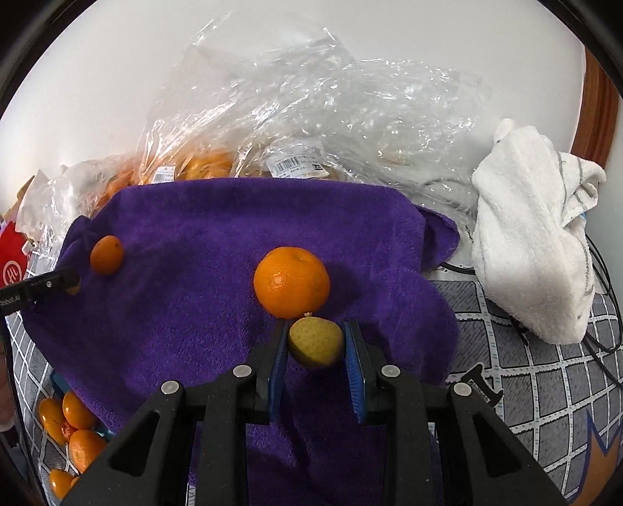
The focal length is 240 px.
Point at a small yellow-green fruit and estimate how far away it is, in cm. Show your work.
Position in the image: (315, 341)
Endpoints: (316, 317), (316, 368)
Span in the image = 368 − 317 = 51 px
Actual span ≈ 2.3 cm
Distance from the camera = focal length × actual span / span in the image = 240 × 2.3 / 51 = 10.8 cm
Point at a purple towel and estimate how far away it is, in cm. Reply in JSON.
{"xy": [187, 272], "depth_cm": 16.9}
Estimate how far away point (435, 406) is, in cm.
6.2
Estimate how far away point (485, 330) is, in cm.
12.1
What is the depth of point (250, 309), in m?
0.15
